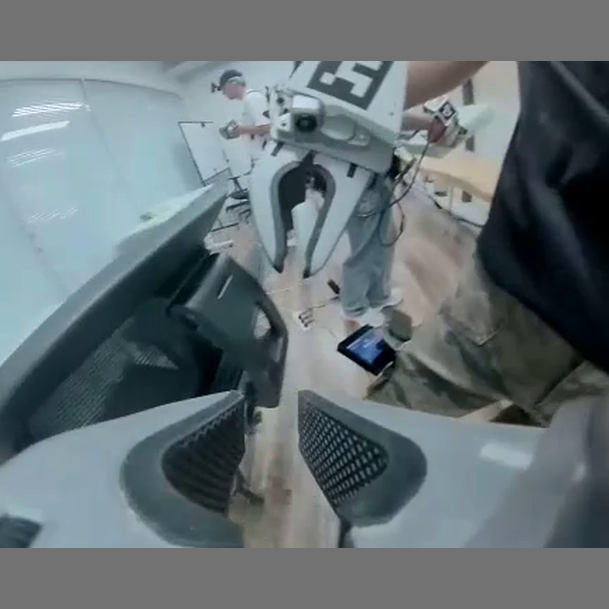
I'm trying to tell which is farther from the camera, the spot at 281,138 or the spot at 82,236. It's the spot at 82,236.
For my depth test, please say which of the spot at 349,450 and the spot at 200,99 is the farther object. The spot at 200,99 is more distant.
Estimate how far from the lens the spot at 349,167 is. About 15.7 cm.
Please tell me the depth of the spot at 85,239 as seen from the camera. 106.9 cm from the camera.
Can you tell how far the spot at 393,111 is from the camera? Approximately 11.3 cm.
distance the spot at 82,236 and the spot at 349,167 I get 195.1 cm.
